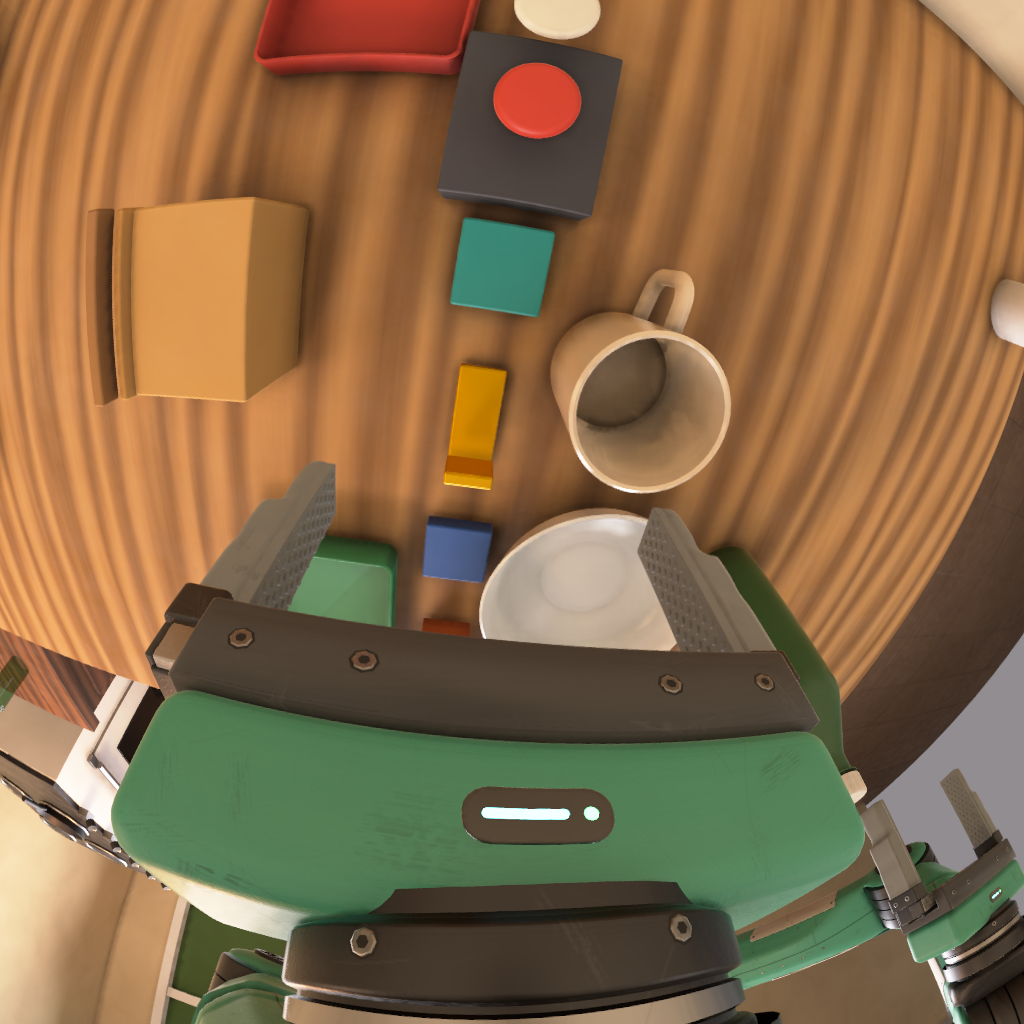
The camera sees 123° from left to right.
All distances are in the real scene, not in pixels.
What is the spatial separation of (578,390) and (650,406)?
12.9 centimetres

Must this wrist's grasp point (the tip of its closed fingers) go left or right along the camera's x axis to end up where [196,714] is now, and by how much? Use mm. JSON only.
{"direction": "left", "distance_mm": 37}

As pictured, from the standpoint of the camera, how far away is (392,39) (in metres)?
0.203

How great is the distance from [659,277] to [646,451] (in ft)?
0.379

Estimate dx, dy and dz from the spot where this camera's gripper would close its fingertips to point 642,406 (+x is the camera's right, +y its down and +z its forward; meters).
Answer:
(0.105, -0.079, 0.184)

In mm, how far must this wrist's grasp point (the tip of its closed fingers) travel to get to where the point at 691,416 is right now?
189

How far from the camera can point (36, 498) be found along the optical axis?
1.173 feet

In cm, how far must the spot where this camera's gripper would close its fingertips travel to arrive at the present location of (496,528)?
24.0

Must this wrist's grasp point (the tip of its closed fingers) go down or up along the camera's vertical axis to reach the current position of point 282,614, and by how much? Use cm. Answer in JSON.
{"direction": "down", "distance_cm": 1.8}

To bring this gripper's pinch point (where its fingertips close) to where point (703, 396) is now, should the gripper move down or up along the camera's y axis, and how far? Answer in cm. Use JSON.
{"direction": "up", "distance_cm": 7.2}

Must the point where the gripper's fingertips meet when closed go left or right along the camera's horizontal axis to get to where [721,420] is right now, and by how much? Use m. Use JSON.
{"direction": "right", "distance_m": 0.128}

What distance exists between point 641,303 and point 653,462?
0.107 m

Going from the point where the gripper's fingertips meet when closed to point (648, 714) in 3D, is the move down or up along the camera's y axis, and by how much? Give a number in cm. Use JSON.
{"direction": "down", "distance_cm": 3.2}

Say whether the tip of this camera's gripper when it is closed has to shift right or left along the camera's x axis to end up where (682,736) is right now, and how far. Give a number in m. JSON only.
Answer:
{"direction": "right", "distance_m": 0.033}

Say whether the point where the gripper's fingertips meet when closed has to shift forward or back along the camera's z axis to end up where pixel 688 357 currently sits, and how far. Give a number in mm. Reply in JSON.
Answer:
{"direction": "forward", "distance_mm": 110}

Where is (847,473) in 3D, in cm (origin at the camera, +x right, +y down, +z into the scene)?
(33.3, -3.8, 39.3)

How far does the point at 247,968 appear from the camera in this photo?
0.582 feet

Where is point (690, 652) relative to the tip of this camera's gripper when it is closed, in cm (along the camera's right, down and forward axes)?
(3.9, 2.7, -8.2)

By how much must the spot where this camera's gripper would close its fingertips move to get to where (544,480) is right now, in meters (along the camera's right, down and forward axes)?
(0.032, -0.025, 0.219)

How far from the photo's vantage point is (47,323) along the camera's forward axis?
270 mm
